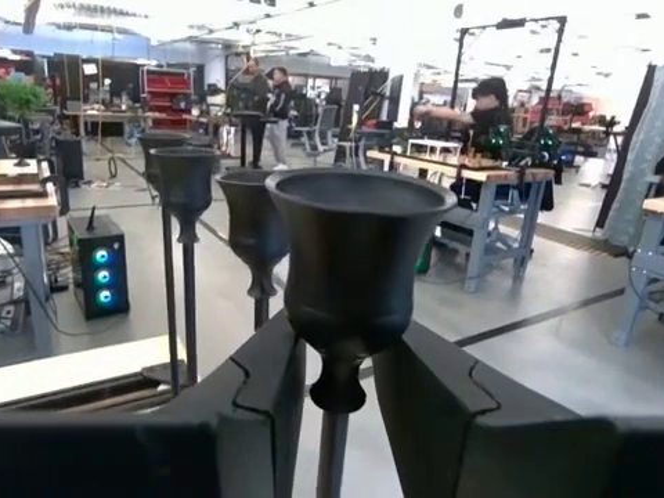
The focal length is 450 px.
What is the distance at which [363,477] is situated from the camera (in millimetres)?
1530

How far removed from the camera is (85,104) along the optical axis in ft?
17.855

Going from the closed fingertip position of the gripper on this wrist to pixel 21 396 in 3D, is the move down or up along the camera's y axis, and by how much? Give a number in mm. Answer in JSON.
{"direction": "down", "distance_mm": 172}

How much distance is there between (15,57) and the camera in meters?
4.908

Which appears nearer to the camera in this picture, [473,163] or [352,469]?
[352,469]

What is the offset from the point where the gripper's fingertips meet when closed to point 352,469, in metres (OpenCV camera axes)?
(0.065, 0.748, 1.454)

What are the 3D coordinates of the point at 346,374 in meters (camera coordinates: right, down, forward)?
(0.003, 0.024, 0.088)

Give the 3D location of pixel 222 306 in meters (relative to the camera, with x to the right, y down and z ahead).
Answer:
(-0.669, 0.347, 2.681)

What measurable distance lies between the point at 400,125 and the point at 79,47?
412.1 cm

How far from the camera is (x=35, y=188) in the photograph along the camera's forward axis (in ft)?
5.289

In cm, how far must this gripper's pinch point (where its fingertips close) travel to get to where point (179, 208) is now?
12.7

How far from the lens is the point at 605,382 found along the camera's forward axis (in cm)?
222.1

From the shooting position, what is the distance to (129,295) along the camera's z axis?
8.820ft

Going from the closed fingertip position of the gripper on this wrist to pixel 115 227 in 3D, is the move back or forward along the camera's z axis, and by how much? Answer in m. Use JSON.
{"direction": "forward", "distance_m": 2.308}

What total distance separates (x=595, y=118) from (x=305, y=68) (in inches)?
134.05

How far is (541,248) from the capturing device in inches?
168.32

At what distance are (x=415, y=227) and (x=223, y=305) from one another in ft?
8.973

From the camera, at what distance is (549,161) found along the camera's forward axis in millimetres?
3288

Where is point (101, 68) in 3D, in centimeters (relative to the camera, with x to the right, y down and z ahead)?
(-290.0, -227.5, 541.0)

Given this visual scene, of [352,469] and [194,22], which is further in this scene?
[194,22]

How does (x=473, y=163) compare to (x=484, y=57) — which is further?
(x=484, y=57)

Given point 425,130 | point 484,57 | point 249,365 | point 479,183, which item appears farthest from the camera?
point 484,57

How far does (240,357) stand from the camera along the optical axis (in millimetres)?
74

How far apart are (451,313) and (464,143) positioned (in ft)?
4.299

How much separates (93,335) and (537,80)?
3.780 meters

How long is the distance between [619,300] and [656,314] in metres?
0.236

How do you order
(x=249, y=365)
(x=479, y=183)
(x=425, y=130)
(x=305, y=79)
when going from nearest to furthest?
(x=249, y=365) < (x=479, y=183) < (x=425, y=130) < (x=305, y=79)
